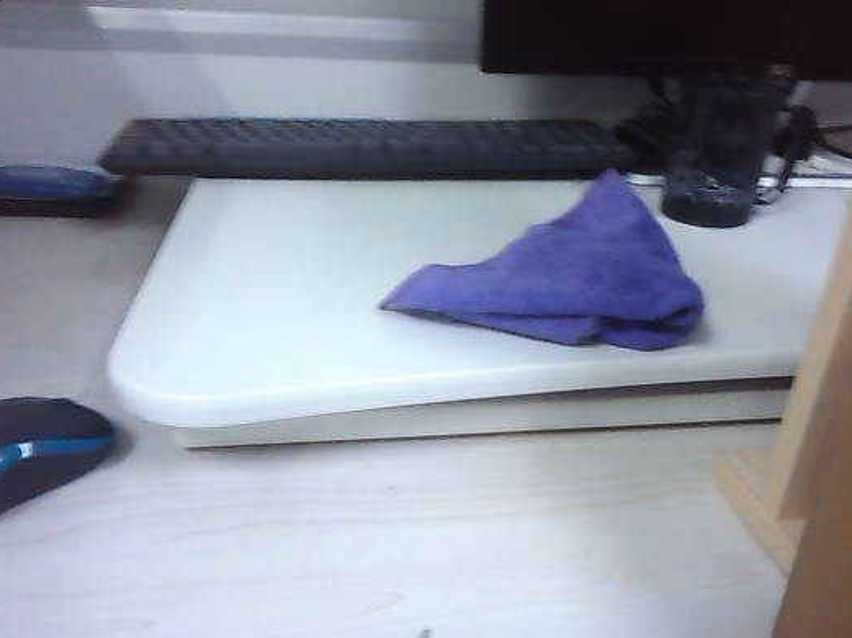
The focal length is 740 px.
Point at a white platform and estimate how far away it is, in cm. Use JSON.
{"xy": [255, 327], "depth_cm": 39.0}
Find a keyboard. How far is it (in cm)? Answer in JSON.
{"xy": [219, 146], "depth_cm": 63.0}
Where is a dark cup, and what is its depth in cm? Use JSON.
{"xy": [725, 113], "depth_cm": 53.6}
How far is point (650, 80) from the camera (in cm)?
72.3
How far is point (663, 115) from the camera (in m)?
0.69
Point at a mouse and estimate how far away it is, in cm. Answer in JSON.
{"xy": [20, 449], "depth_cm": 33.7}
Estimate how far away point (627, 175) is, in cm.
64.9
